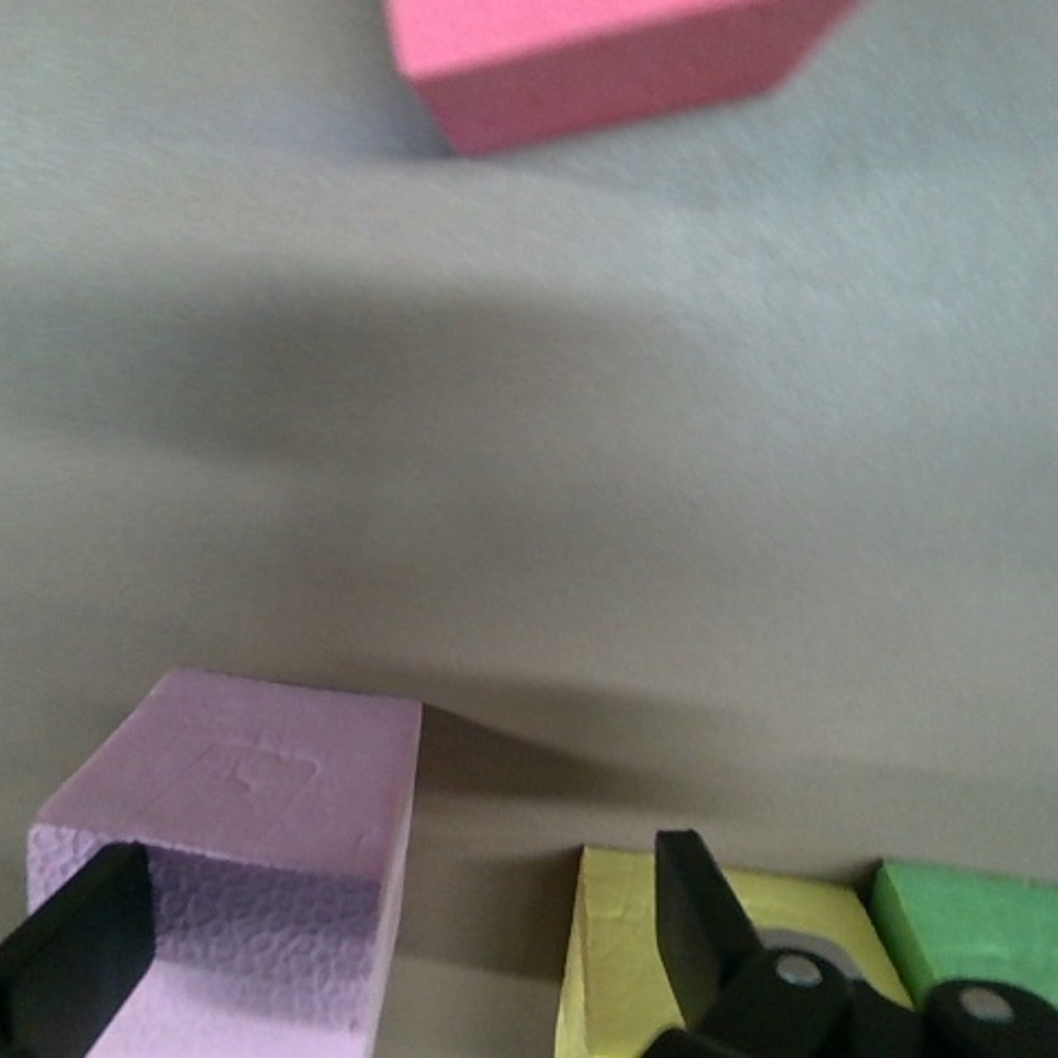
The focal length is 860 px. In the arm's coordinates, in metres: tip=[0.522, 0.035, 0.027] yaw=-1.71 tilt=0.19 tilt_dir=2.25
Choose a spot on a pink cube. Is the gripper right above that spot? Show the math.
Pink cube: at (247, 847)
Going straight down, the gripper lands at: (405, 842)
Gap right in the image ≈ -0.022 m
Gap up in the image ≈ 0.014 m
Image right, in the arm's axes = (cos(yaw), sin(yaw)) = (cos(-1.71), sin(-1.71)) = (-0.139, -0.990)
Image up, in the arm's axes = (-sin(yaw), cos(yaw)) = (0.990, -0.139)
Move = gap right · image right + gap up · image up = -0.022 · (-0.139, -0.990) + 0.014 · (0.990, -0.139) = (0.017, 0.020) m
Target = tip + move = (0.522, 0.035) + (0.017, 0.020) = (0.539, 0.055) m
Length of the move = √(0.017² + 0.020²) = 0.026 m
Lined up (within 0.02 m)? 0.026 ≥ 0.02, so no
